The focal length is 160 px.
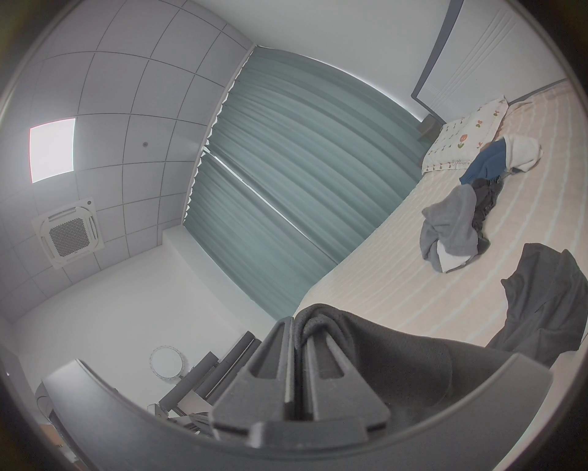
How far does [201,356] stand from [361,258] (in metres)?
2.552

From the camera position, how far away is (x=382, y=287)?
0.562 metres

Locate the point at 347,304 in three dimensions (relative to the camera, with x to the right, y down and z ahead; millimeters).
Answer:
(259, 329, 702)

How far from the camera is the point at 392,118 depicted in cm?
113.3

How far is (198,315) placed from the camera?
218.2cm

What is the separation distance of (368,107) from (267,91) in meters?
1.170

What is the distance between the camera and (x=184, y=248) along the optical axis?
8.296 feet

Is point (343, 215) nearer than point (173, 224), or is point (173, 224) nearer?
point (343, 215)

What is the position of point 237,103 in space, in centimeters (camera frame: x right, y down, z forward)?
(-74.5, -173.5, 164.6)

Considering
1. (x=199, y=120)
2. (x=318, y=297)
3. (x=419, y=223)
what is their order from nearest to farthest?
(x=419, y=223)
(x=318, y=297)
(x=199, y=120)

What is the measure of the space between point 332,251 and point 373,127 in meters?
1.373

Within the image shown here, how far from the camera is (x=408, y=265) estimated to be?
1.687 feet

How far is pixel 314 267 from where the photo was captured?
6.378ft

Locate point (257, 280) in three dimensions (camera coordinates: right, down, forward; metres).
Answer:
(-0.573, 0.702, 2.419)

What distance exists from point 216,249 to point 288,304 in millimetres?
1524

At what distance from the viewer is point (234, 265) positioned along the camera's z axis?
253.6cm

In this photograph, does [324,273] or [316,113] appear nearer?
[316,113]

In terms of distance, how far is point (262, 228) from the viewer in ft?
6.799

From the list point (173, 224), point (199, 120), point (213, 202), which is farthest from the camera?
point (173, 224)

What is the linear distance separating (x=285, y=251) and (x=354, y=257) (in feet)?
3.375

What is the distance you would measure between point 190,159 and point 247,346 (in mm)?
2969

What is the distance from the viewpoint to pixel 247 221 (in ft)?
6.997

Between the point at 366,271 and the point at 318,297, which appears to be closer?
the point at 366,271
